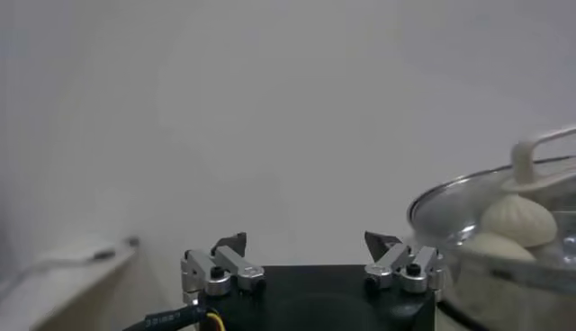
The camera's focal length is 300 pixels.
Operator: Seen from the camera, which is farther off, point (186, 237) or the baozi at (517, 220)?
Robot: My answer is point (186, 237).
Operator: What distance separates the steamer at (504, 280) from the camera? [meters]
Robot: 0.204 m, roughly.
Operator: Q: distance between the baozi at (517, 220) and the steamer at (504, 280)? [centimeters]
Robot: 16.9 cm or so.
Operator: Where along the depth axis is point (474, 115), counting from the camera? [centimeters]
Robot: The camera is 59.4 cm from point (474, 115).
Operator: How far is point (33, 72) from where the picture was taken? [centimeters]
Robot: It's roughly 58.3 cm from the lens.
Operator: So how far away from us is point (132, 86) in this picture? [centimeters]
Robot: That's 58.8 cm.
